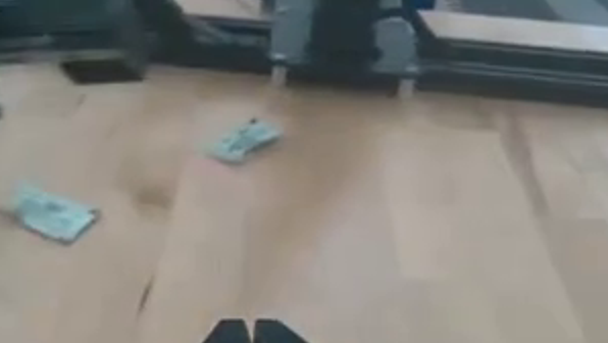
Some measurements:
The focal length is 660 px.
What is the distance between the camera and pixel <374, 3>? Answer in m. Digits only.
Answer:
0.571
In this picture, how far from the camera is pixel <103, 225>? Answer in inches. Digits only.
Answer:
15.5
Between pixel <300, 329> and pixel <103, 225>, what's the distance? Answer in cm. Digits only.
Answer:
13.9
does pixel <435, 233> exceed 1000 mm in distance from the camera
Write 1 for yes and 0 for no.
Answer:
0
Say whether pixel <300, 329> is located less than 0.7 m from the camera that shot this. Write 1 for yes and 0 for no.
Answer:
1
